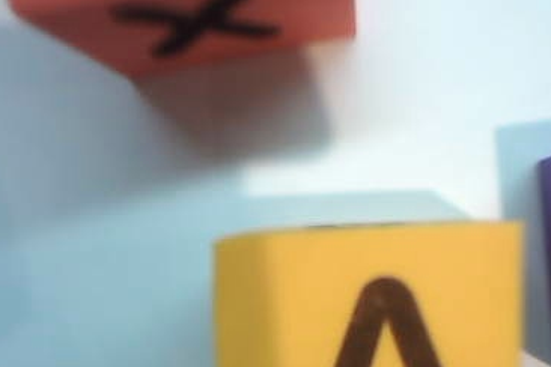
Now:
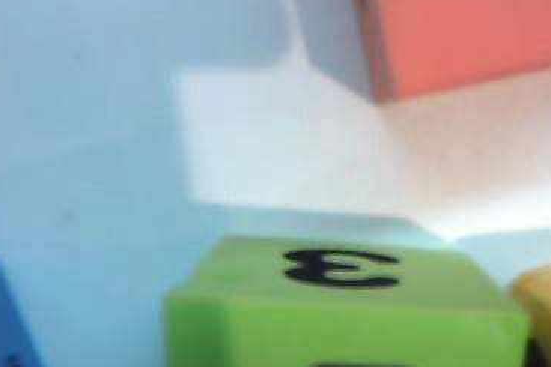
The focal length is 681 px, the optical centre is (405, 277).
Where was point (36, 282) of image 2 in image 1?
out of view
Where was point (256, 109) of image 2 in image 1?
[26, 78]
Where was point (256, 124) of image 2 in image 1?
[26, 91]
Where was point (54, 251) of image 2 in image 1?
out of view
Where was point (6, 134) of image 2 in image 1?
out of view
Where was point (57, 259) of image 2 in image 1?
out of view
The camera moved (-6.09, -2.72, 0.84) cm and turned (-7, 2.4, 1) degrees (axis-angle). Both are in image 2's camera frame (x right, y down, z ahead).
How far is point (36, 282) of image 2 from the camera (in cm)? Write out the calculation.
Match in image 1: out of view, so can't triangulate
Depth ≈ 13.5 cm
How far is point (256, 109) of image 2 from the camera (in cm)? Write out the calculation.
Match in image 1: (26, 78)
Lens distortion: small
Corrected for the turn = (26, 78) rotated by (7, -2.4, -1) degrees = (-35, -15)
Disparity in x = -35 - 256 = -291 px
Pixels from centre = -35 - 405 = -440 px
Depth = (focal length * move right - pixels from centre * move ahead) / disparity = (681 * (-6.09) - (-440) * 0.84) / (-291) = (-4147.29 - (-369.6)) / (-291) = -3777.69 / (-291) = 13.0 cm
